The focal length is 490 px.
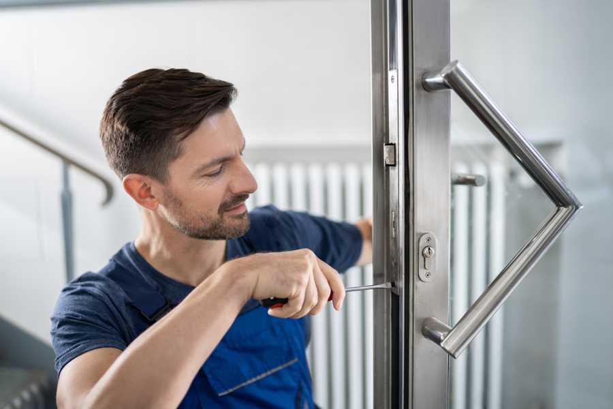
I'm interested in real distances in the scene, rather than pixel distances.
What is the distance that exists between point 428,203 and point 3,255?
703 mm

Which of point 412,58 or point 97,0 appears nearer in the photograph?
point 412,58

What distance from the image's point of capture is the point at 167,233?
66 cm

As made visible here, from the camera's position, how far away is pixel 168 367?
49cm

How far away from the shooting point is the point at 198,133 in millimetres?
564

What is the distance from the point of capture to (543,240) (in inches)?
21.7

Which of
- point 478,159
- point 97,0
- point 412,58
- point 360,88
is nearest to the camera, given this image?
point 412,58

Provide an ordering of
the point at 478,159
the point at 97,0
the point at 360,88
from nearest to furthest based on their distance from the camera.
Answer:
1. the point at 97,0
2. the point at 478,159
3. the point at 360,88

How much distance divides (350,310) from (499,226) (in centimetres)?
55

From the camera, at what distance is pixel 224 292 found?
1.70 ft

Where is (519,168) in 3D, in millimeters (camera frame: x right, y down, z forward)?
(333, -56, 767)

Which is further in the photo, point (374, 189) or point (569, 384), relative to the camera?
point (569, 384)

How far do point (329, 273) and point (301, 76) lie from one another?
636mm

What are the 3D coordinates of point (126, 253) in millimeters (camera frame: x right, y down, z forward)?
(-255, 70, 694)

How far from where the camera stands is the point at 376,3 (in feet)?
1.80

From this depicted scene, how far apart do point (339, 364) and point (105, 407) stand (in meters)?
0.86

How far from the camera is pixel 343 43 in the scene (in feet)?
3.20

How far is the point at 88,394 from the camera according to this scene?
0.50m

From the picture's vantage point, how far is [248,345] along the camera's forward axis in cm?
70

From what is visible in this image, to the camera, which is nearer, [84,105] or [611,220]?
[84,105]

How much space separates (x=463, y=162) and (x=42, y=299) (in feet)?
2.46

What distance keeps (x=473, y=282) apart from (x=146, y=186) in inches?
20.2

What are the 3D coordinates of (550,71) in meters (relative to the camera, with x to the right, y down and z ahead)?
(0.37, -0.20, 0.75)
